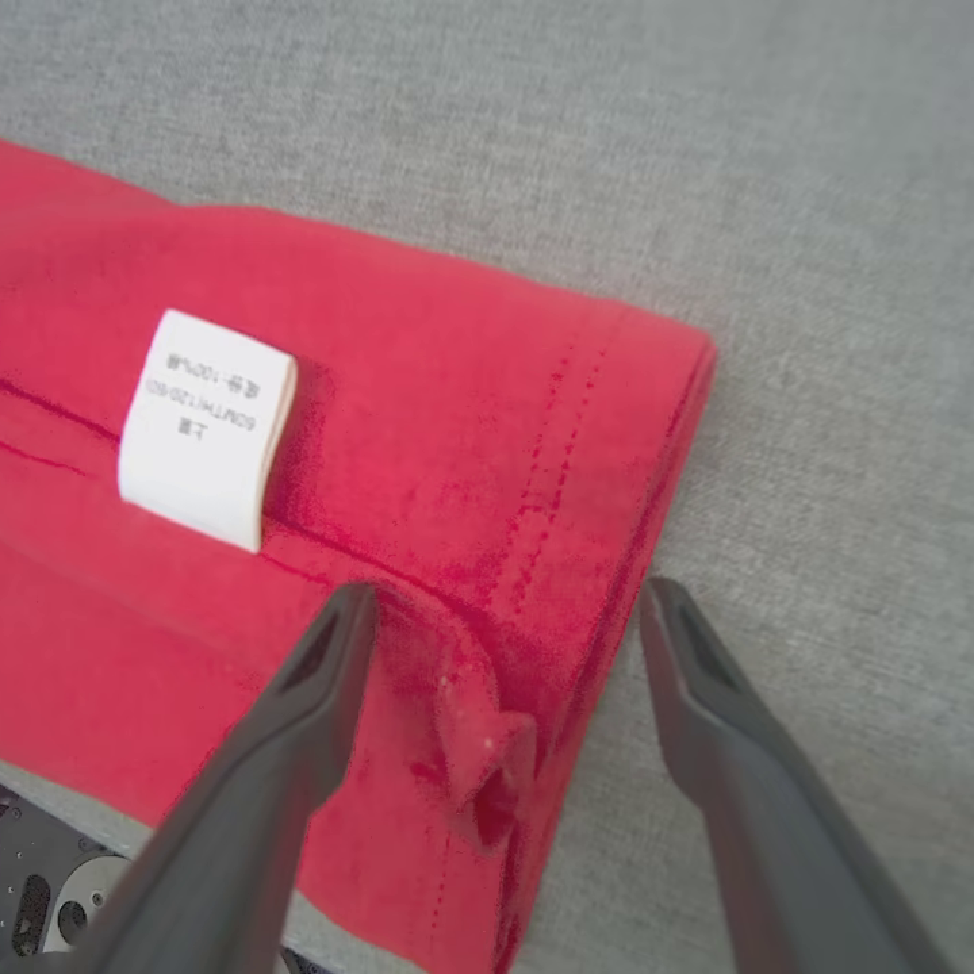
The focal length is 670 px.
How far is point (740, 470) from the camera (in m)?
0.10
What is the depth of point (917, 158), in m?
0.10
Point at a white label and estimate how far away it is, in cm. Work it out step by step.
Position in the image: (209, 426)
Edges: (132, 403), (275, 452)
Apparent span = sqrt((275 - 132)^2 + (452 - 403)^2) = 151 px
Actual span: about 2.4 cm
Distance from the camera = focal length * actual span / apparent span = 670 * 2.4 / 151 = 10.6 cm
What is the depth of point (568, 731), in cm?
10.9
